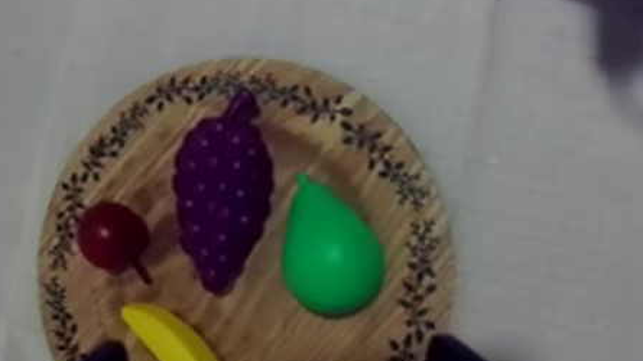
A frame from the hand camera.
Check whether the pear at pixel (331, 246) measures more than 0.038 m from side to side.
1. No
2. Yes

2.

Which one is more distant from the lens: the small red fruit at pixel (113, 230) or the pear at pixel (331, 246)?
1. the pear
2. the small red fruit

2.

